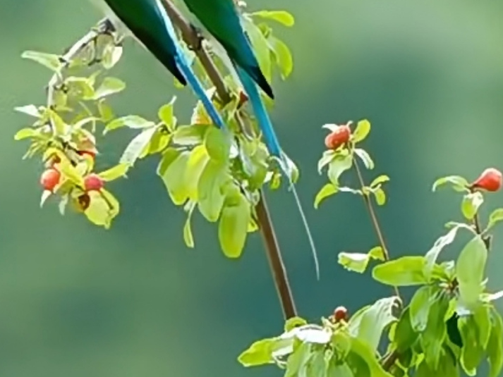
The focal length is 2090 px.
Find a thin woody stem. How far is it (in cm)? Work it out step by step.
Position in the image: (374, 218)
Opposite edges: (354, 157), (401, 301)
Apparent size = √((401 - 354)² + (301 - 157)²) = 151 px
Actual size ≈ 9.5 cm
Depth = focal length · actual size / apparent size = 2090 · 9.5 / 151 = 131.5 cm
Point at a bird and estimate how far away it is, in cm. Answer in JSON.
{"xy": [218, 15], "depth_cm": 120.5}
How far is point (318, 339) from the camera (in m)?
1.170
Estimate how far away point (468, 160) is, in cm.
159.3
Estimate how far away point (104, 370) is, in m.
1.555
